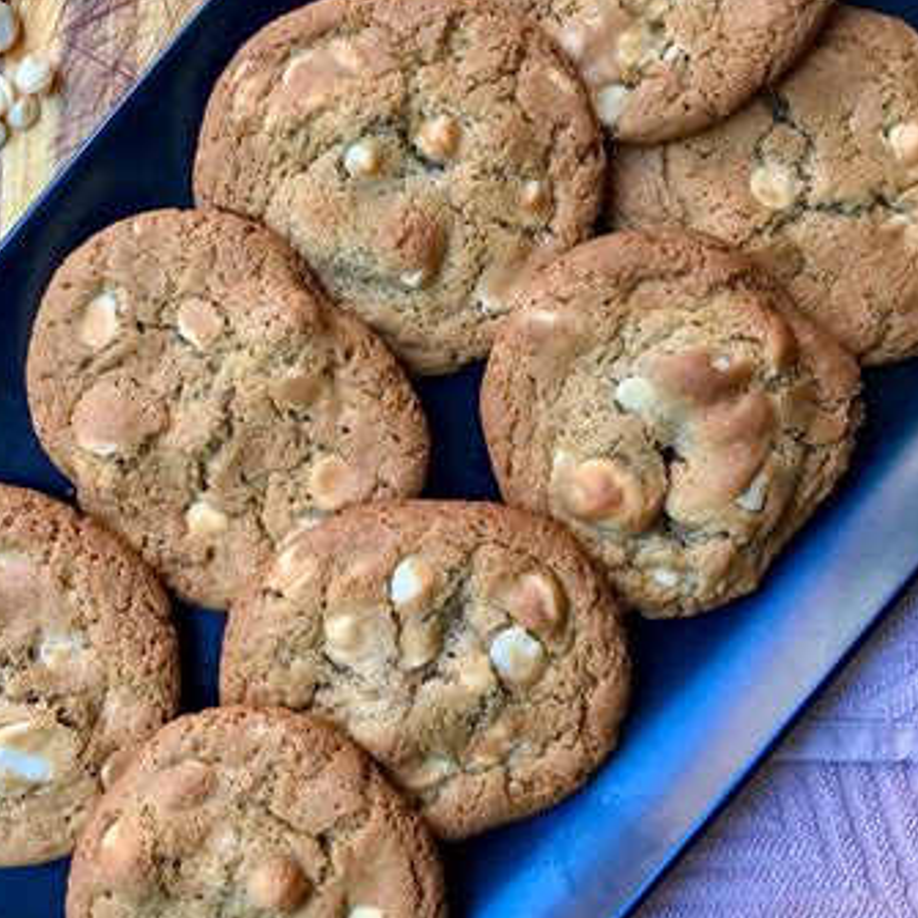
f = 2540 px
How much jaw opening does the cookie at (409, 157) require, in mm?
78
